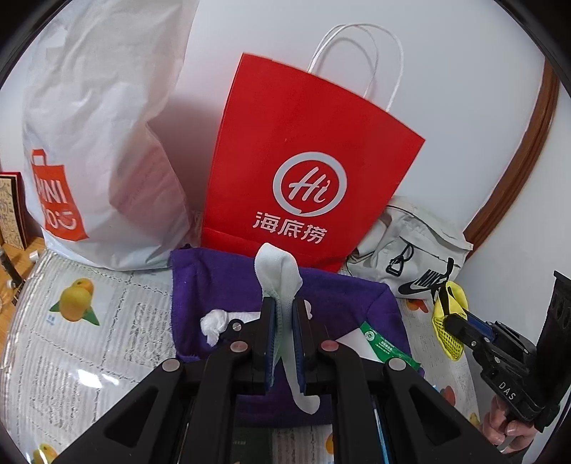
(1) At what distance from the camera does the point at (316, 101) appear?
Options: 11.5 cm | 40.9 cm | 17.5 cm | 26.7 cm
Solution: 17.5 cm
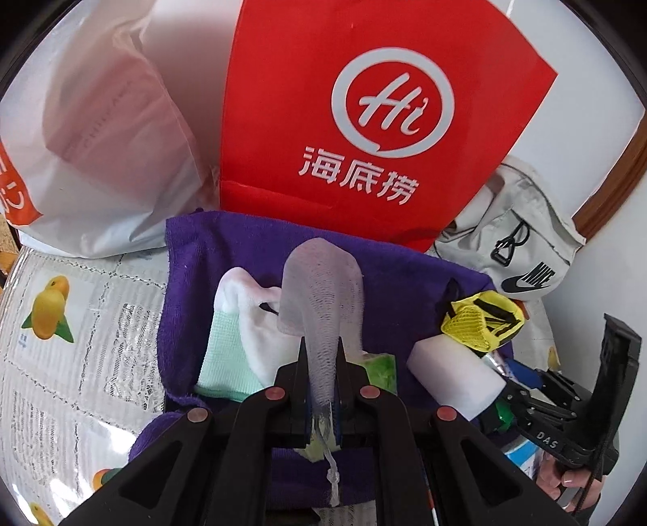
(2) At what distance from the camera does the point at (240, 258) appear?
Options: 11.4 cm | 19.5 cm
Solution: 19.5 cm
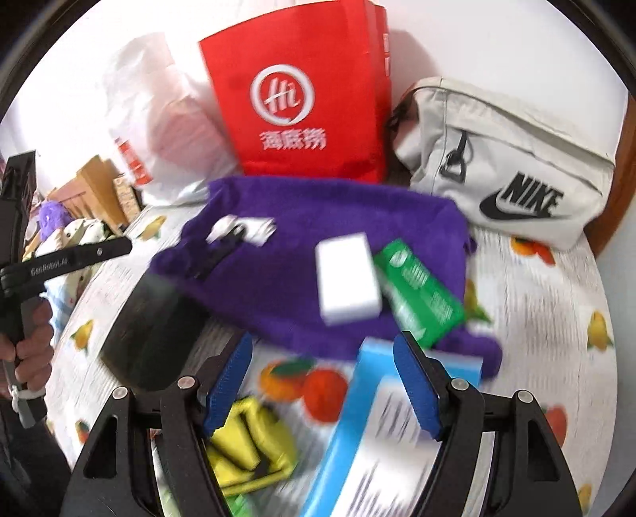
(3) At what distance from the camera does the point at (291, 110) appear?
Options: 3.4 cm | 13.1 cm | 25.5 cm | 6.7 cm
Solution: 25.5 cm
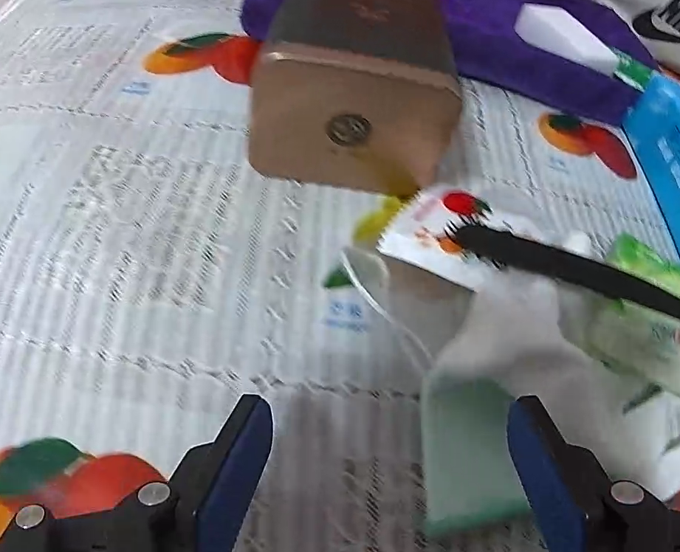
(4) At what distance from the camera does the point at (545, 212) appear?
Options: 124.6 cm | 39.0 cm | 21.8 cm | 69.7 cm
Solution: 21.8 cm
